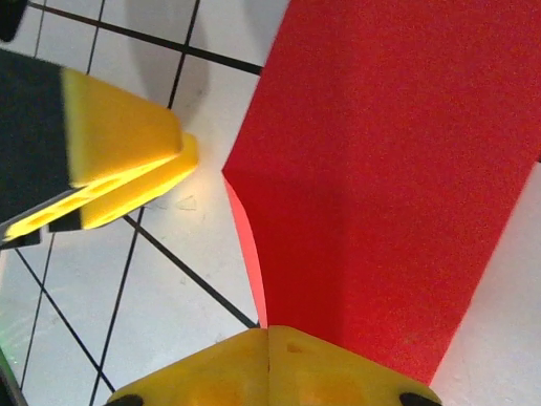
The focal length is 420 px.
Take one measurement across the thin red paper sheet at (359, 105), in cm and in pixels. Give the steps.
Actual size ~ 9.8 cm
Endpoints: (265, 68), (527, 173)
Size in the image = sqrt((527 - 265)**2 + (173 - 68)**2) = 282 px
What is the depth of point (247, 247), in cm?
16.5
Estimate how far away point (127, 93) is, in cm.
12.9
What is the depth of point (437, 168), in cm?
12.3
